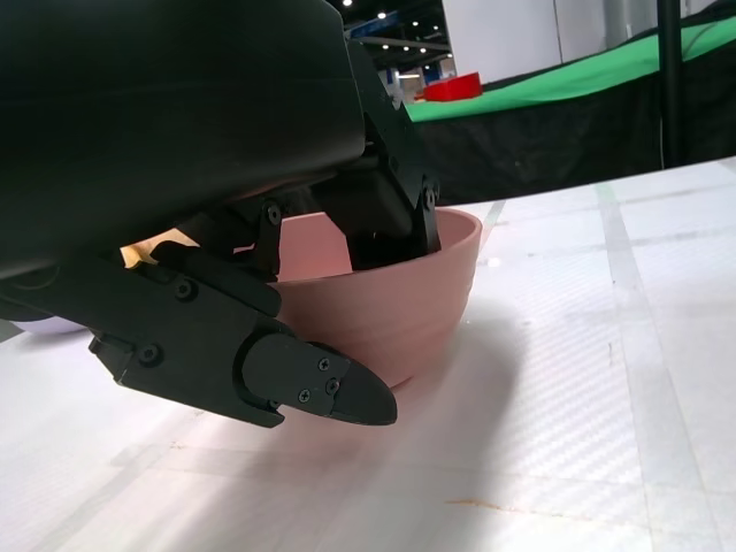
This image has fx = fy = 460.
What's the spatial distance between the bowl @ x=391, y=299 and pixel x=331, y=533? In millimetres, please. around 63mm
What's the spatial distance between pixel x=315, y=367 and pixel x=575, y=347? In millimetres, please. around 109mm
